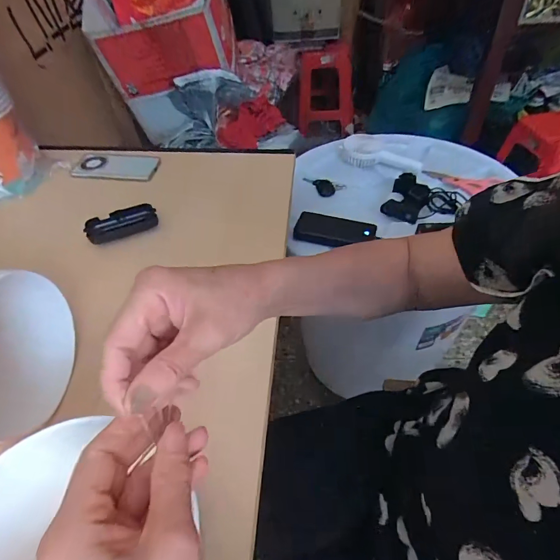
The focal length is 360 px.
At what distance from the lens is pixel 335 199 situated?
845 mm

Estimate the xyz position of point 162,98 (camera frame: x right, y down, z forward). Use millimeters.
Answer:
(-393, -607, 1220)

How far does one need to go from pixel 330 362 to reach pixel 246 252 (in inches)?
19.59

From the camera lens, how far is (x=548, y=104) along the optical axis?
1850 mm

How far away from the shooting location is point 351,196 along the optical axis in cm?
84.0

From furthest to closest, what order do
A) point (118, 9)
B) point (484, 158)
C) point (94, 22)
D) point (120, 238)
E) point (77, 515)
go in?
point (118, 9) > point (94, 22) > point (484, 158) > point (120, 238) > point (77, 515)

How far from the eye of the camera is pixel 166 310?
0.231 metres

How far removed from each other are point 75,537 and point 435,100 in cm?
219.4

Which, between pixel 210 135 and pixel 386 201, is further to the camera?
pixel 210 135

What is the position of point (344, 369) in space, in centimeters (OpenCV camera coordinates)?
(20.2, 27.8, 111.9)

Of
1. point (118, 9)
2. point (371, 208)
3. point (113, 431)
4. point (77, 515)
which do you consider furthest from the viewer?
point (118, 9)

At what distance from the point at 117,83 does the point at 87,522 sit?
1327 millimetres

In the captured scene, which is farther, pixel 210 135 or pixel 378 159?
pixel 210 135

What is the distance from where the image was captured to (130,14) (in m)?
1.295

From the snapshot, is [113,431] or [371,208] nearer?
[113,431]

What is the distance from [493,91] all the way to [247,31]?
58.91 inches

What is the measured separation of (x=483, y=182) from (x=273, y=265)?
739mm

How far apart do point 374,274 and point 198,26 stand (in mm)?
1029

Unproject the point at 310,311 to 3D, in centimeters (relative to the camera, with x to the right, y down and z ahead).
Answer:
(2.9, 2.9, 33.9)

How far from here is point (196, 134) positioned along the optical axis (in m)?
1.264

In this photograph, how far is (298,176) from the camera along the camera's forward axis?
90.9 centimetres

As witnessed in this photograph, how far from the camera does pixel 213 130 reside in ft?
4.171

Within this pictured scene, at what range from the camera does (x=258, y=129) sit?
126.7 cm
